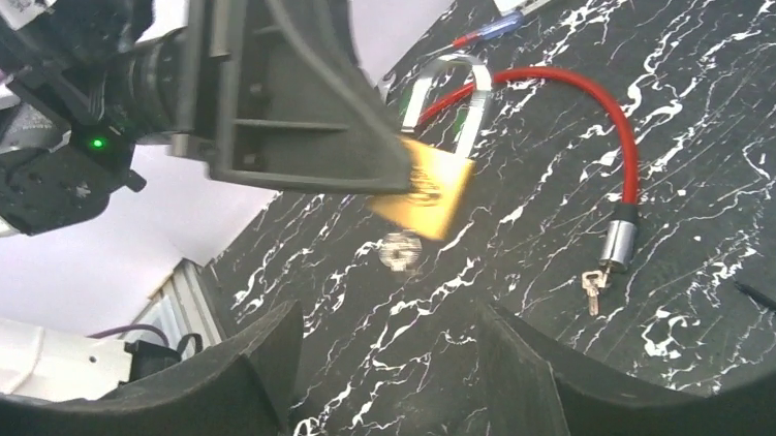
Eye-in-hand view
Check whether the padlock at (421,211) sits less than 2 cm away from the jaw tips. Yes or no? No
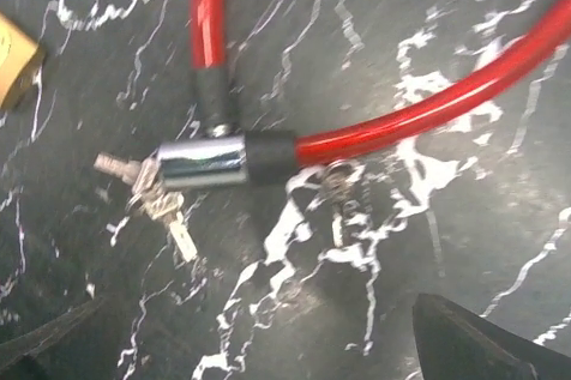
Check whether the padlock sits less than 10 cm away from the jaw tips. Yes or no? No
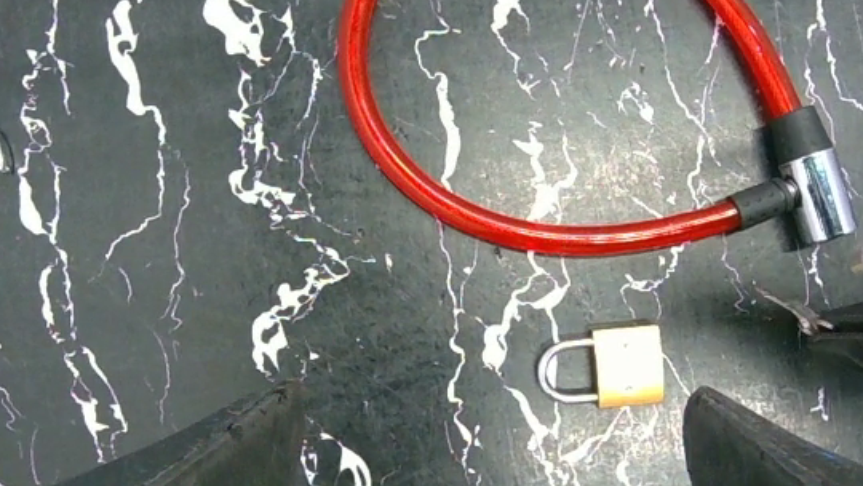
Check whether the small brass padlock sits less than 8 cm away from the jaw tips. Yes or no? No
